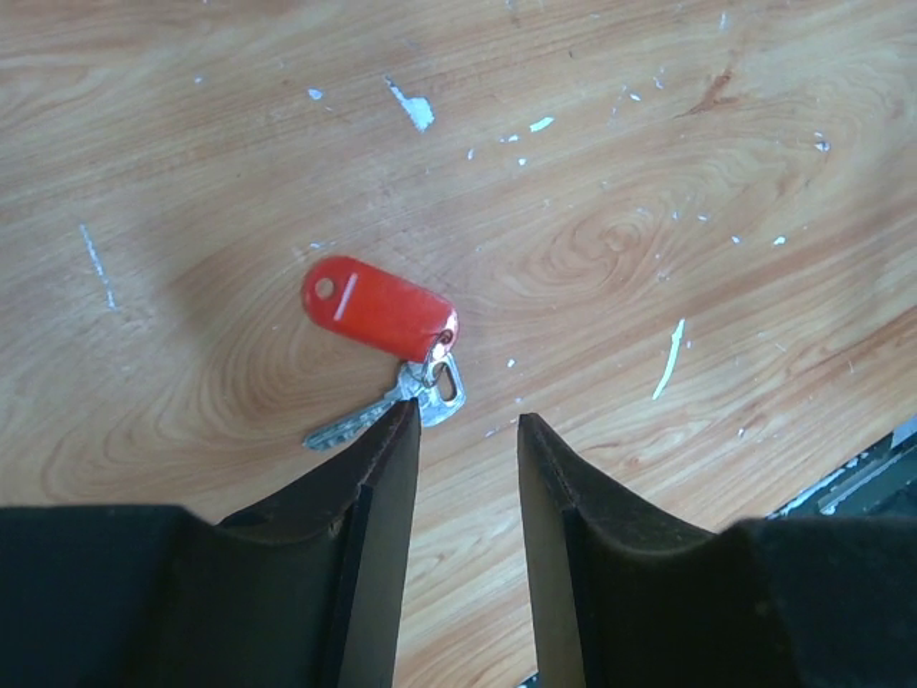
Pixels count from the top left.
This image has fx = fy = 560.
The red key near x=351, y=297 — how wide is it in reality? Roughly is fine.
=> 22 mm
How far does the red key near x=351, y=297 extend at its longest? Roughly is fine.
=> 49 mm
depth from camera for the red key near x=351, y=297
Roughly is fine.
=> 163 mm
